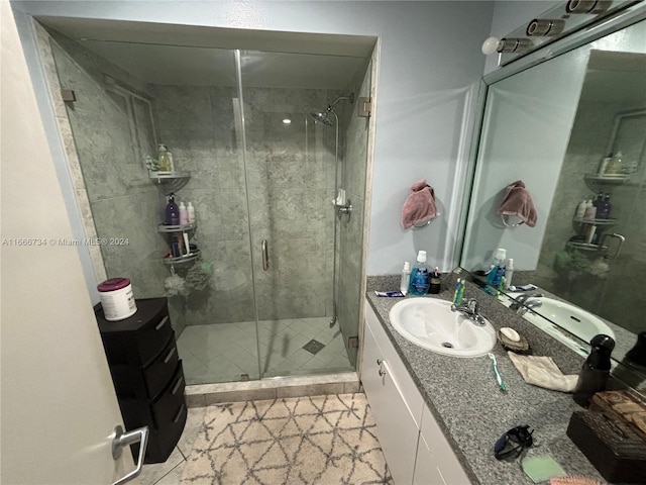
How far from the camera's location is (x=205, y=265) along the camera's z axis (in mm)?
2236

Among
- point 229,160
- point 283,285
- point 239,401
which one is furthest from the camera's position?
point 283,285

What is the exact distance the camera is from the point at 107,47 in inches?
53.9

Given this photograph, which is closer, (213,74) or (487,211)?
(487,211)

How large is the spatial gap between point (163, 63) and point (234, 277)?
1.60 m

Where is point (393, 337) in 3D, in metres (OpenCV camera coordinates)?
(0.31, 0.43, 1.13)

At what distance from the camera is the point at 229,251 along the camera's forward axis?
2244mm

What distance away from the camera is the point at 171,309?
203 cm

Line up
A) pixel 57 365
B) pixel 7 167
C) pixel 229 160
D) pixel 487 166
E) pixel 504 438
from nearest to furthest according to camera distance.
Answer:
pixel 7 167
pixel 57 365
pixel 504 438
pixel 487 166
pixel 229 160

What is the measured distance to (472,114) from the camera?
136 centimetres

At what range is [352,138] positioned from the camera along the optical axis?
182 centimetres

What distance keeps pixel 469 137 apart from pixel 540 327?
0.99 m

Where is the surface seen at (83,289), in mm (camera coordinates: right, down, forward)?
(-523, 102, 555)

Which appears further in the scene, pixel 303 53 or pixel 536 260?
pixel 303 53

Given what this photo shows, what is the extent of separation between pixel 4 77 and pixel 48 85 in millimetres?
1238

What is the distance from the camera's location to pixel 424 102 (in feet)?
4.34

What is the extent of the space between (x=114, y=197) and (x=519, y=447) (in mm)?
2139

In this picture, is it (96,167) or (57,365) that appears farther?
(96,167)

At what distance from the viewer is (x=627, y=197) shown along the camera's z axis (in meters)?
0.77

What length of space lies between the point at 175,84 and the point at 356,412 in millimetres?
2615

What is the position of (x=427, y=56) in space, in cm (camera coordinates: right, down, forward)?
(52, -93, 127)

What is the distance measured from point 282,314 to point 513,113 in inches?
89.3

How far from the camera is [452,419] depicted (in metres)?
0.76
